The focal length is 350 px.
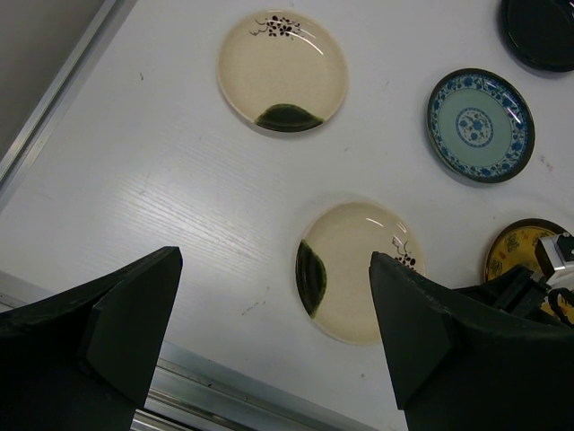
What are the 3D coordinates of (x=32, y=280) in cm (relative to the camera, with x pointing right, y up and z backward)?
(-24.6, -6.0, -33.6)

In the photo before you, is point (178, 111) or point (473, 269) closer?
point (178, 111)

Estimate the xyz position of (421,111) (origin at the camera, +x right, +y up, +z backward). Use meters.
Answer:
(0.167, 0.133, -0.437)

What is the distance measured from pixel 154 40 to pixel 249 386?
387 mm

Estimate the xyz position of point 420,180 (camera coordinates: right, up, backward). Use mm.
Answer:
(160, 45, -422)

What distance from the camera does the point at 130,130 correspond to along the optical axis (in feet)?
1.219

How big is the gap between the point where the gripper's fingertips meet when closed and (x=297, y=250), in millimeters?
235

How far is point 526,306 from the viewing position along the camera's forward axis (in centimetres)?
30.8

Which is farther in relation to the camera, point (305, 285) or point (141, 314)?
point (305, 285)

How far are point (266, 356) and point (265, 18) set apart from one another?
37.9 centimetres

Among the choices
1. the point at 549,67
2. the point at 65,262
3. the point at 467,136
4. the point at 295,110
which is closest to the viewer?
the point at 65,262

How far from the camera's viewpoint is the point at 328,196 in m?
0.399

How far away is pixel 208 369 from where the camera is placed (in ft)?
1.164

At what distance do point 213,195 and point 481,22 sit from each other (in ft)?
1.415

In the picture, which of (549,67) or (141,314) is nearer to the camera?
(141,314)

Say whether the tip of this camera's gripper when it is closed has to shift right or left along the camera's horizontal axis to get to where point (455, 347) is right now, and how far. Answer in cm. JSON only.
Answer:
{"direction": "right", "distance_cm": 4.1}

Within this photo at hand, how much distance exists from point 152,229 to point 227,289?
0.325ft

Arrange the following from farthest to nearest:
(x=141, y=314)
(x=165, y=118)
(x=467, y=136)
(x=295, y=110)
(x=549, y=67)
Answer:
(x=549, y=67) → (x=467, y=136) → (x=295, y=110) → (x=165, y=118) → (x=141, y=314)

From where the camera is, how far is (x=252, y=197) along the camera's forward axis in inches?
15.11

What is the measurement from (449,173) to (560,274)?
15.8 cm

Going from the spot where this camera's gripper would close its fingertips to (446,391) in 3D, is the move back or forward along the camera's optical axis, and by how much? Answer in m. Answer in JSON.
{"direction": "back", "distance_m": 0.072}

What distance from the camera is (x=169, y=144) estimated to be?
377 mm

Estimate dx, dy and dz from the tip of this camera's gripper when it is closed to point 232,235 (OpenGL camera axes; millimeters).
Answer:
(-52, -1, -225)

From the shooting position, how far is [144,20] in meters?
0.392

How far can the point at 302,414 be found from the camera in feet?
1.195

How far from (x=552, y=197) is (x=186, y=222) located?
45.7cm

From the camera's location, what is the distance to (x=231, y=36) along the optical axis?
15.73 inches
